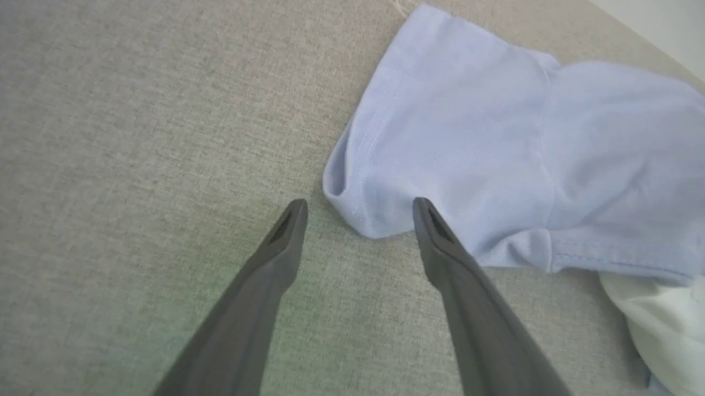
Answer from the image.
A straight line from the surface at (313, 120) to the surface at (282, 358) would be 10.4 centimeters long.
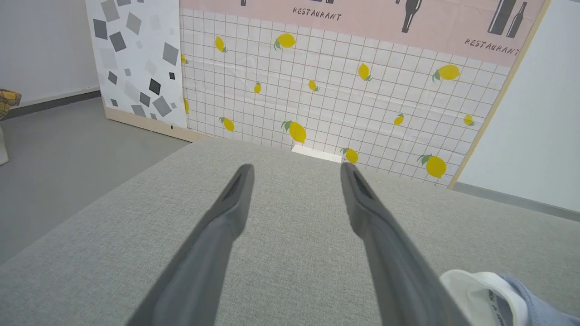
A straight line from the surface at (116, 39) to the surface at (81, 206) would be 79.2 centimeters long.
